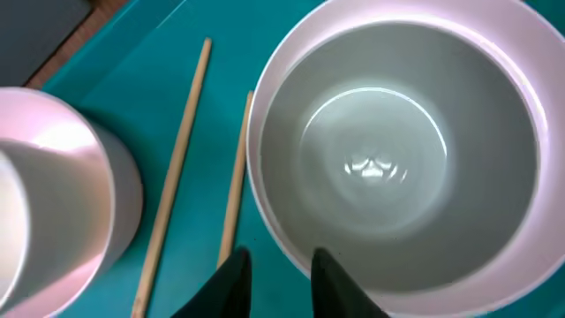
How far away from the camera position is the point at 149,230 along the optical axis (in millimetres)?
186

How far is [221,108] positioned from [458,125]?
0.144 m

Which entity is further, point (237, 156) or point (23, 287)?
point (237, 156)

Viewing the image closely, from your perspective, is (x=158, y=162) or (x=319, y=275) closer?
(x=319, y=275)

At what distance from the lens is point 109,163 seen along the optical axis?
0.137 metres

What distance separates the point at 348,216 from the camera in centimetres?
17.0

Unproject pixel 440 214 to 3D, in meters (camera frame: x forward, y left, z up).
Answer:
(0.163, -0.092, -0.032)

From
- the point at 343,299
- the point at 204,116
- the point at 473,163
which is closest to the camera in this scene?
the point at 343,299

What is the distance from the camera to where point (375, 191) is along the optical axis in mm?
170

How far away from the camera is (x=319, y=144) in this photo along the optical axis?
17.3cm

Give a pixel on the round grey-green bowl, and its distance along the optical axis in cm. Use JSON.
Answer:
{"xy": [397, 150], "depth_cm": 17.0}

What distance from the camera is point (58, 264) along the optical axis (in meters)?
0.113

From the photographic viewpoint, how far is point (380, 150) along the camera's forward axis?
0.561ft

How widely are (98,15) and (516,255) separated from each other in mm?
298

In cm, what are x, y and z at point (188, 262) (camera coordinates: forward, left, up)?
(18.3, 5.9, -6.7)

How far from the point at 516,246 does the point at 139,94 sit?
241 millimetres

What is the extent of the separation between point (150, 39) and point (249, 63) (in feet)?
0.232

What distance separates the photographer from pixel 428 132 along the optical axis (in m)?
0.170
